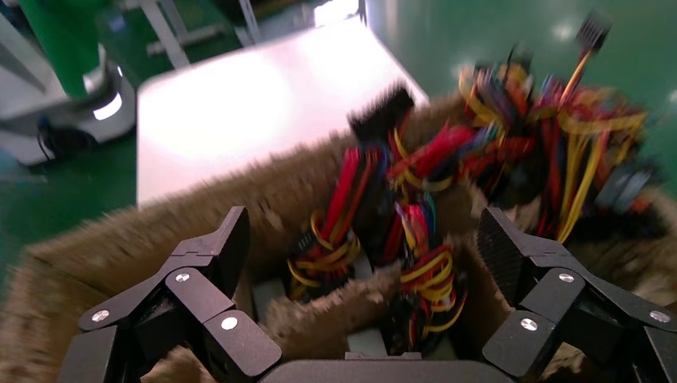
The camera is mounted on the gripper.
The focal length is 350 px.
Operator: For this image, determine the depth of point (451, 110). Answer in cm. A rough figure will do.
Robot: 27
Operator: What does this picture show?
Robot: A black two-fingered gripper is held over a worn brown box containing bundles of colourful cables.
Operator: Which object, point (370, 243) or point (229, 232), has more distance to the camera?
Robot: point (370, 243)
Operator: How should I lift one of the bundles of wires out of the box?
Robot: Grip the bundle firmly around its gathered wires and lift it slowly so it doesn't snag on the others.
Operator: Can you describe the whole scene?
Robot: A black gripper reaches over a brown box with rough, torn edges and dividers inside. Bundles of red, yellow, black and blue wires with dark connectors stick out of its compartments. Behind it are a white surface and a shiny green floor.
